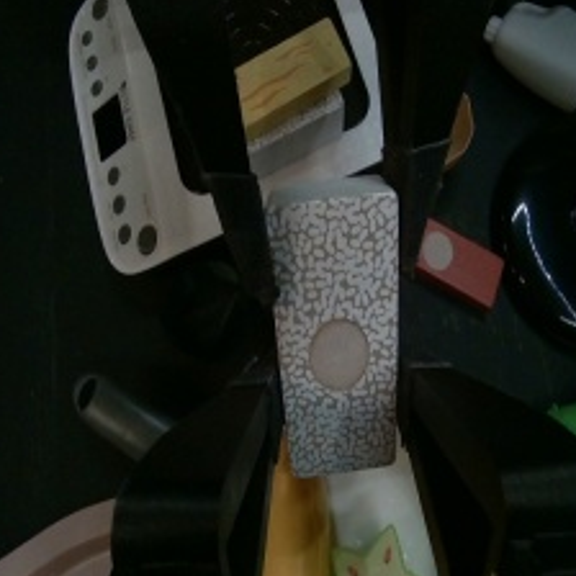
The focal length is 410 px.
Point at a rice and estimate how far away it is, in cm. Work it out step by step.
Position in the image: (335, 345)
Edges: (276, 327), (397, 327)
Apparent size = 397 - 276 = 121 px
Actual size ≈ 3.6 cm
Depth = focal length × actual size / apparent size = 410 × 3.6 / 121 = 12.2 cm
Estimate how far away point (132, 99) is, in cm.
23.7
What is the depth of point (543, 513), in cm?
7.1
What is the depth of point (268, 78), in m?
0.198
